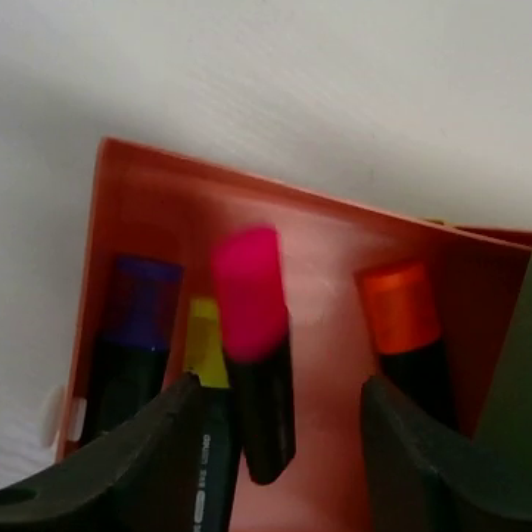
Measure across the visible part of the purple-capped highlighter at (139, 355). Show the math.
Real size ~ 2.7 cm
Opposite edges: (94, 347), (167, 360)
Size in pixels = sqrt((167 - 94)**2 + (360 - 347)**2) = 74 px
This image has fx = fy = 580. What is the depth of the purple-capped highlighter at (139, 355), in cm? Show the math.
Depth = focal length * real size / size in pixels = 580 * 2.7 / 74 = 21.2 cm
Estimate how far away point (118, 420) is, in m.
0.216
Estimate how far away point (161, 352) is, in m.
0.217
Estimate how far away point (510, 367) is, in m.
0.175
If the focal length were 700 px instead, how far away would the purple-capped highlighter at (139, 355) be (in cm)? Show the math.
Depth = focal length * real size / size in pixels = 700 * 2.7 / 74 = 25.5 cm
